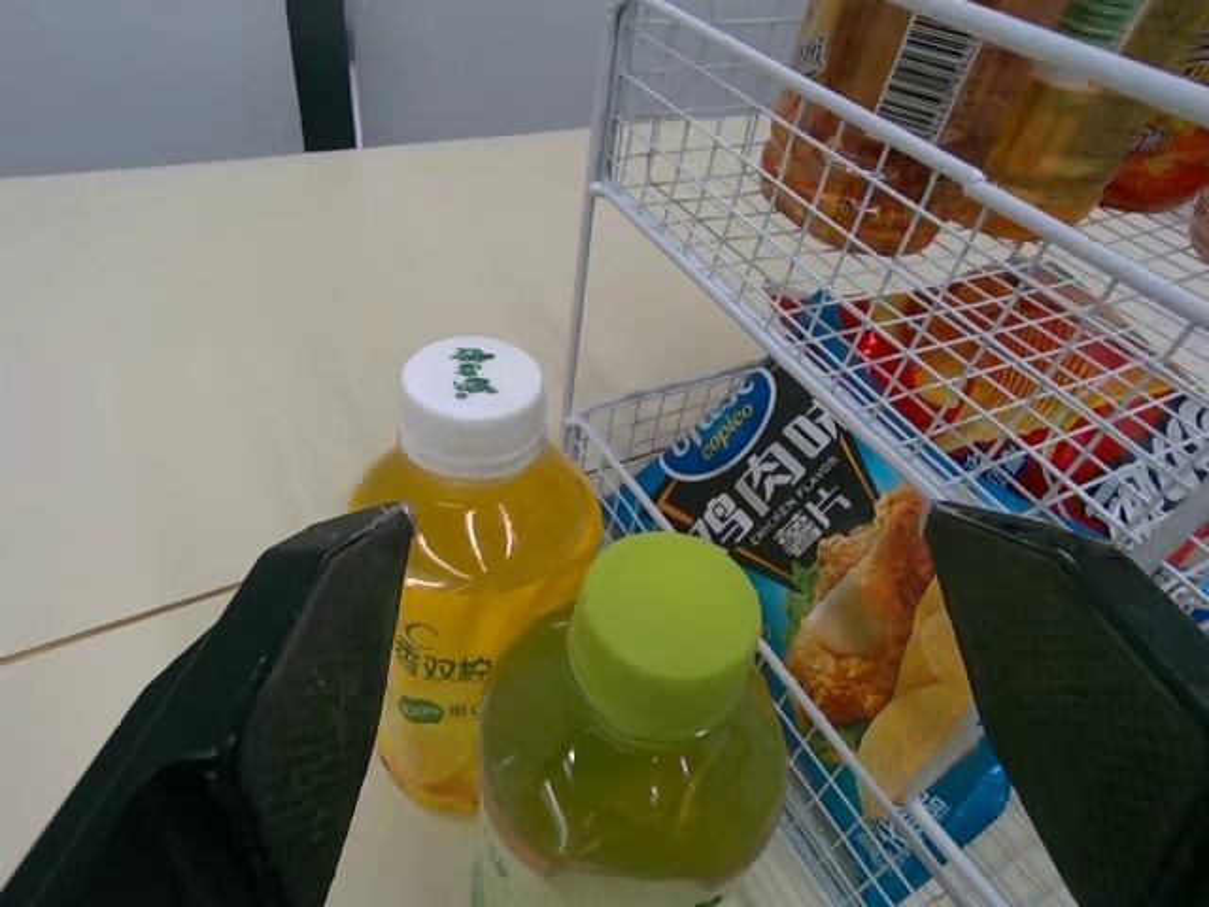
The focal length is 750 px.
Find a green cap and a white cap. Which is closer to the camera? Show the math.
Green cap: at (665, 618), depth ≈ 11.3 cm
White cap: at (473, 424), depth ≈ 14.2 cm
Compare the depths: 11.3 < 14.2
Closer to the camera: green cap
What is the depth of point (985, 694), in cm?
8.6
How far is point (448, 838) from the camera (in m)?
0.218
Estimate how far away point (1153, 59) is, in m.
0.204
